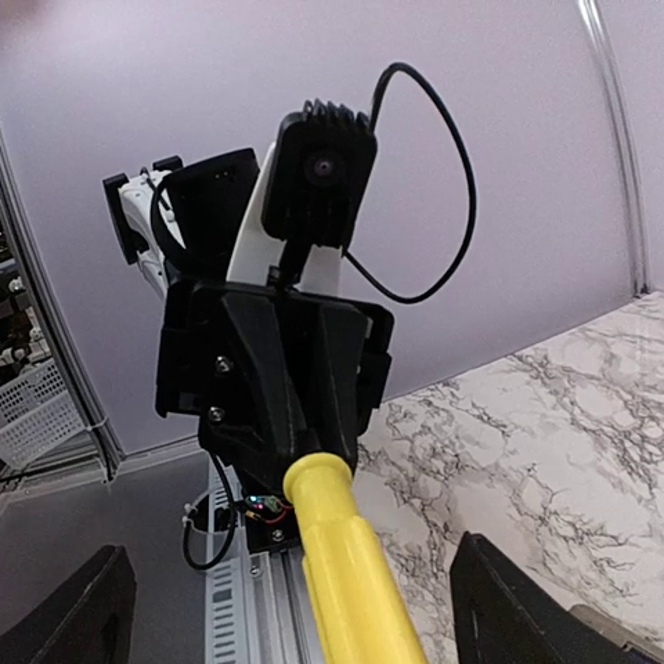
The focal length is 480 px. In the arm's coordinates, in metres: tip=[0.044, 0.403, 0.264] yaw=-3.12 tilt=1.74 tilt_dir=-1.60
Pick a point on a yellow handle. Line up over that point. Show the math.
Yellow handle: at (364, 623)
Where the gripper would land: (294, 568)
Offset right in the image ≈ 0.014 m
Offset up in the image ≈ -0.021 m
Image right, in the arm's axes = (cos(yaw), sin(yaw)) = (cos(-3.12), sin(-3.12)) = (-1.000, -0.022)
Image up, in the arm's axes = (-sin(yaw), cos(yaw)) = (0.022, -1.000)
Move = offset right × image right + offset up × image up = 0.014 × (-1.000, -0.022) + (-0.021) × (0.022, -1.000) = (-0.014, 0.021) m
New position = tip + move = (0.044, 0.403) + (-0.014, 0.021) = (0.030, 0.424) m
Distance to move = √((-0.014)² + 0.021²) = 0.025 m
Lined up before moving (within 0.02 m)? 0.025 ≥ 0.02, so no
